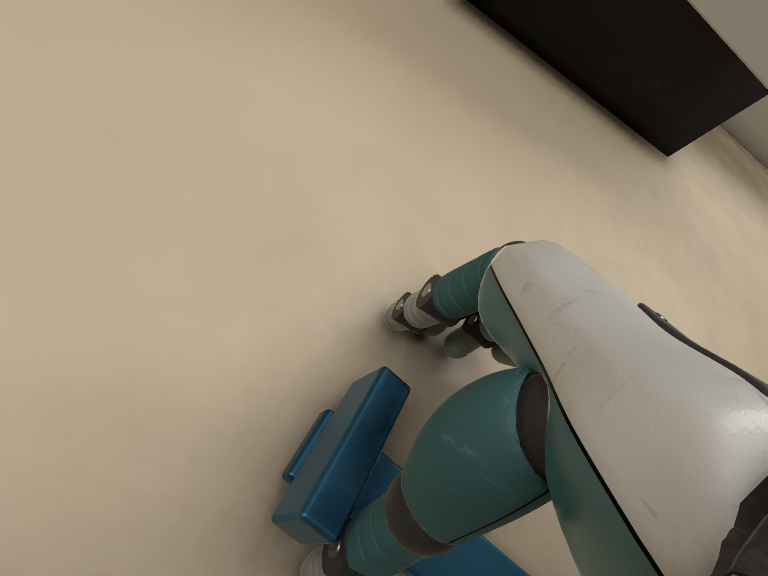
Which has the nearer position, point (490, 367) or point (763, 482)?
point (763, 482)

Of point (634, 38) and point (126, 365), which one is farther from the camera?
point (634, 38)

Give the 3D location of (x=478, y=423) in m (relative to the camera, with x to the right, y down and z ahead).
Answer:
(0.020, 0.029, 0.096)

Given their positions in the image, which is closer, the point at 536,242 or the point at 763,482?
the point at 763,482

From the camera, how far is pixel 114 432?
5.59 inches

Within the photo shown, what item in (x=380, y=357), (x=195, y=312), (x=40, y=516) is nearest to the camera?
(x=40, y=516)

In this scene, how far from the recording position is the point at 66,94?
0.591 feet

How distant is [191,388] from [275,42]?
20.7cm

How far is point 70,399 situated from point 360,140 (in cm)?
19.7

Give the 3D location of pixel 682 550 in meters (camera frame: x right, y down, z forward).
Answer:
(0.039, 0.035, 0.060)

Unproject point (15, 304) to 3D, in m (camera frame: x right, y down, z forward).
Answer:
(-0.114, 0.005, 0.142)

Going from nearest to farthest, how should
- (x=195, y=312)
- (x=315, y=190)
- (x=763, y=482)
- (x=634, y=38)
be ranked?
(x=763, y=482), (x=195, y=312), (x=315, y=190), (x=634, y=38)

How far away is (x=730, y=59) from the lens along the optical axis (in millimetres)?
508

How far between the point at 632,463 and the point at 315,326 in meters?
0.146

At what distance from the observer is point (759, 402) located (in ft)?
0.230

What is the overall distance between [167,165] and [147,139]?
0.014 m

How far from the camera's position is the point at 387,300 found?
0.751 feet

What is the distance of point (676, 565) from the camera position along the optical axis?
60 millimetres

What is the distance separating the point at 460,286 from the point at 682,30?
0.510 meters

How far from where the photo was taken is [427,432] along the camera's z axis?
0.108 meters

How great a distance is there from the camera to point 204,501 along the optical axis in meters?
0.148

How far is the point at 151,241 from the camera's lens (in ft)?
0.572

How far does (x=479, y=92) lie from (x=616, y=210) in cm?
18.2
